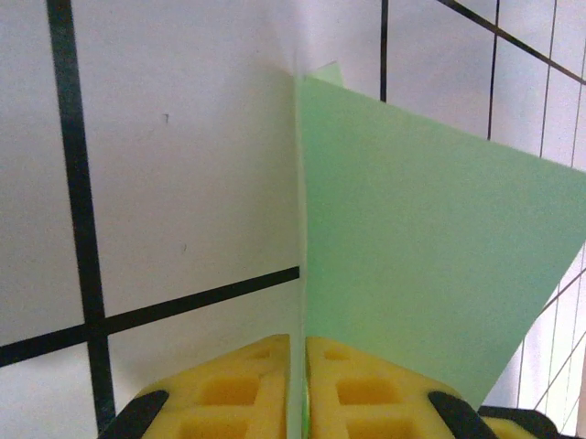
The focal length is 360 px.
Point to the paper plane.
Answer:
[430, 238]

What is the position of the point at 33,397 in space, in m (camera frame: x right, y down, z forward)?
(-0.049, 0.034, 0.068)

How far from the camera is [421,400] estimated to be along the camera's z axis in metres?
0.06

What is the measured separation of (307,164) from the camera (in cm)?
10.8

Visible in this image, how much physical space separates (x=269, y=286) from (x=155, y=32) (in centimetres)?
6.9

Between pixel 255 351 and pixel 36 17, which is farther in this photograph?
pixel 255 351

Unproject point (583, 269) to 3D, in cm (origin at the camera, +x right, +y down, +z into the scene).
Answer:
(34.9, 5.7, 42.8)

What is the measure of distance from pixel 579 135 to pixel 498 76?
8.23 inches

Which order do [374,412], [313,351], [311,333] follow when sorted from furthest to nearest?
[311,333], [313,351], [374,412]

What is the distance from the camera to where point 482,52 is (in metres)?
0.18

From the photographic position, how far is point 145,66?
0.07 metres

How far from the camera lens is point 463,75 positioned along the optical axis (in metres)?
0.17

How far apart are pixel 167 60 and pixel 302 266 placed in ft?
0.22

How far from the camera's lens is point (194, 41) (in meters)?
0.08

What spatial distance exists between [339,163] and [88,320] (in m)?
0.08

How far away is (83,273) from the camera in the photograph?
72 millimetres

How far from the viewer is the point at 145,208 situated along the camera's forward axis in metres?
0.08

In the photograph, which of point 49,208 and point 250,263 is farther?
point 250,263
